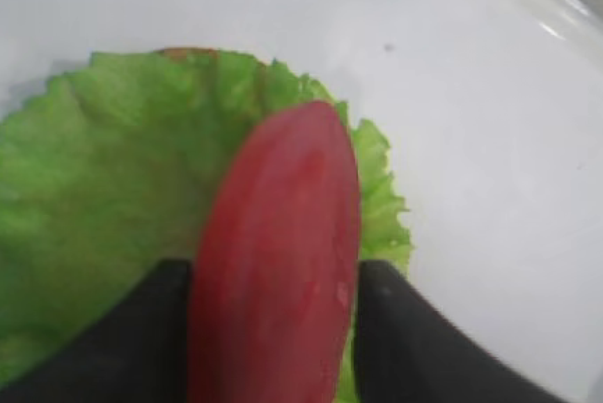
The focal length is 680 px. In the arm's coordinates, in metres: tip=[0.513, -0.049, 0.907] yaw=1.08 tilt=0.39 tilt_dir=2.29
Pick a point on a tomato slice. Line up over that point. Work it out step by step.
Tomato slice: at (273, 282)
Where the gripper would land: (277, 311)
Error right in the picture: about -0.003 m
Error up in the picture: about 0.008 m
Picture right, in the arm's axes = (cos(yaw), sin(yaw)) = (cos(1.08), sin(1.08)) = (0.471, 0.882)
Picture up, in the arm's axes = (-sin(yaw), cos(yaw)) = (-0.882, 0.471)
Move = error right * picture right + error up * picture up = -0.003 * (0.471, 0.882) + 0.008 * (-0.882, 0.471) = (-0.008, 0.001) m
Target = tip + move = (0.513, -0.049) + (-0.008, 0.001) = (0.505, -0.048) m
Distance to move = sqrt((-0.008)^2 + 0.001^2) = 0.008 m
Lined up before moving (within 0.02 m)? 0.008 < 0.02, so yes
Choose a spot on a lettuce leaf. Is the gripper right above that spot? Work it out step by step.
Lettuce leaf: at (103, 172)
Where the gripper would land: (277, 311)
Error right in the picture: about -0.036 m
Error up in the picture: about 0.024 m
Picture right, in the arm's axes = (cos(yaw), sin(yaw)) = (cos(1.08), sin(1.08)) = (0.471, 0.882)
Picture up, in the arm's axes = (-sin(yaw), cos(yaw)) = (-0.882, 0.471)
Move = error right * picture right + error up * picture up = -0.036 * (0.471, 0.882) + 0.024 * (-0.882, 0.471) = (-0.038, -0.020) m
Target = tip + move = (0.513, -0.049) + (-0.038, -0.020) = (0.475, -0.069) m
Distance to move = sqrt((-0.038)^2 + (-0.020)^2) = 0.043 m
Lined up (within 0.02 m)? 0.043 >= 0.02, so no
